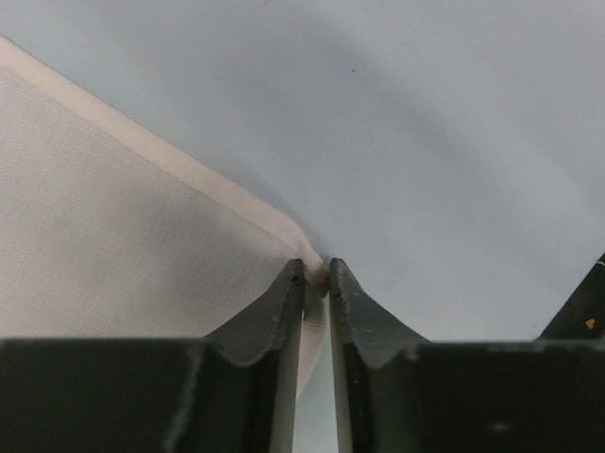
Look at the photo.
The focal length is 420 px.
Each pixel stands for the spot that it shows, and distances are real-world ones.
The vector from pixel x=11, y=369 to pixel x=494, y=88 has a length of 17 cm.
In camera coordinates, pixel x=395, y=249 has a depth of 16 cm.
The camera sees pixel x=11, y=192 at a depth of 15 cm.
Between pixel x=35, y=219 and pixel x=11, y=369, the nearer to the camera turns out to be pixel x=11, y=369.
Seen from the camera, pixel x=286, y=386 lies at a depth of 9 cm.
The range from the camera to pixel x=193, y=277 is 15 cm.
